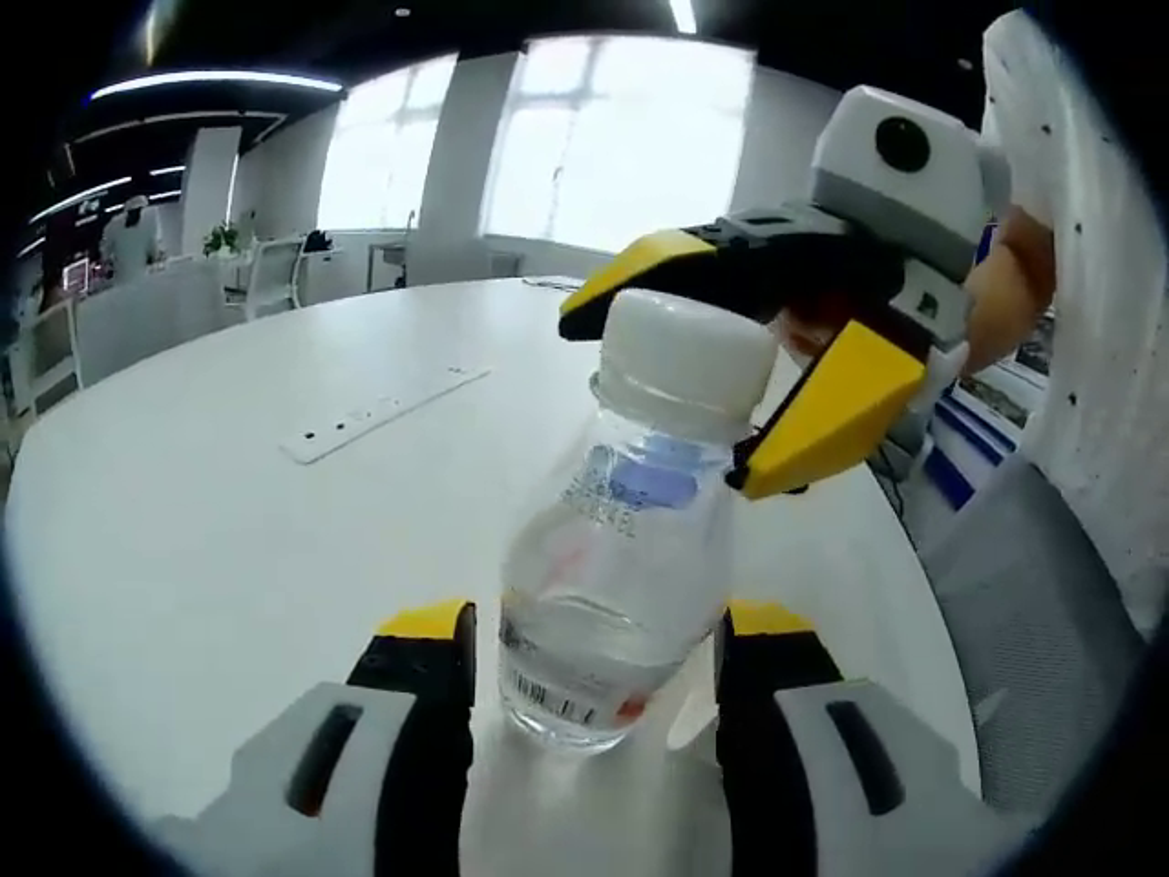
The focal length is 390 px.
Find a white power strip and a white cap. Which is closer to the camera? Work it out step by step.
White power strip: at (375, 412), depth ≈ 34.6 cm
White cap: at (685, 357), depth ≈ 5.8 cm
Comparison: 5.8 < 34.6
Closer: white cap
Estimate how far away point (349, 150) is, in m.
2.516
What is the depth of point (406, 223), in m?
2.698
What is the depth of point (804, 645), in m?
0.073
